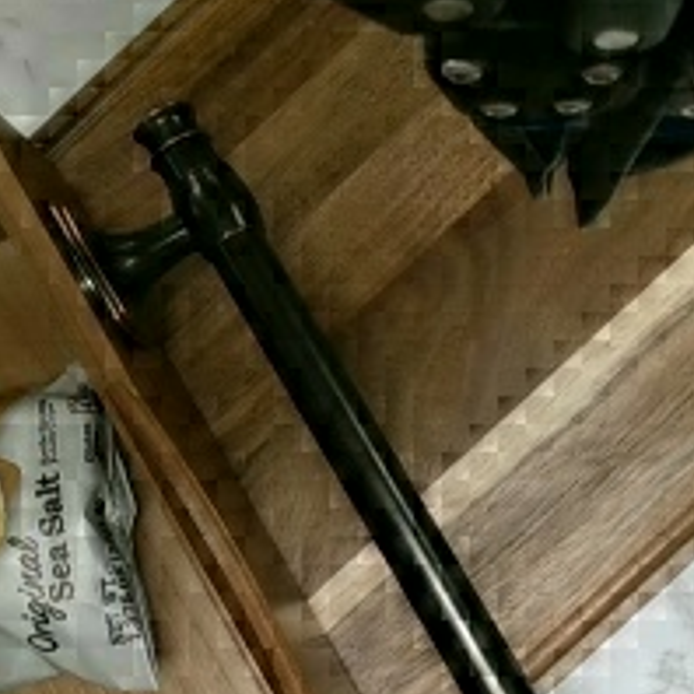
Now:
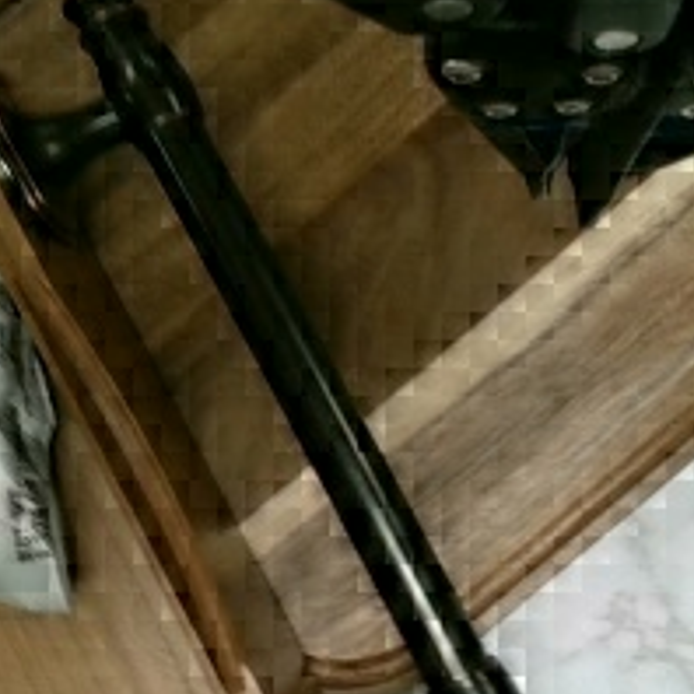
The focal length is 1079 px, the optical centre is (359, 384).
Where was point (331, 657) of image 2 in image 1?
out of view
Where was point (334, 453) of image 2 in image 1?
[400, 536]
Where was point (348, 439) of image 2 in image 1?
[413, 523]
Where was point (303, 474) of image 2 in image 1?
[365, 549]
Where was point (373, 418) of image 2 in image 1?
[428, 494]
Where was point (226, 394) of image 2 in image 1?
[288, 478]
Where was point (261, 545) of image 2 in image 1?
[327, 619]
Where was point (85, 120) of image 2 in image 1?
[160, 237]
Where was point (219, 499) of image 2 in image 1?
[289, 579]
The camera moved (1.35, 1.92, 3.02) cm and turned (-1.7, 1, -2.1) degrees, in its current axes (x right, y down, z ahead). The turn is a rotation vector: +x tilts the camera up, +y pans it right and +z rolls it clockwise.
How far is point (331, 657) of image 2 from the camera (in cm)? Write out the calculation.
Match in image 1: out of view, so can't triangulate
Depth by eye ~ 40.0 cm
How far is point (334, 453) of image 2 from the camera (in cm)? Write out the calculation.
Match in image 1: (400, 536)
Lens distortion: small
Corrected for the turn = (400, 536) rotated by (1.7, -1, 2.1) degrees = (376, 504)
Disparity in y = 504 - 453 = 51 px
Pixels from centre = 504 - 384 = 120 px
Depth = (focal length * move down - pixels from centre * move ahead) / disparity = (1079 * 1.92 - 120 * 3.02) / 51 = (2071.68 - 362.4) / 51 = 1709.28 / 51 = 33.5 cm
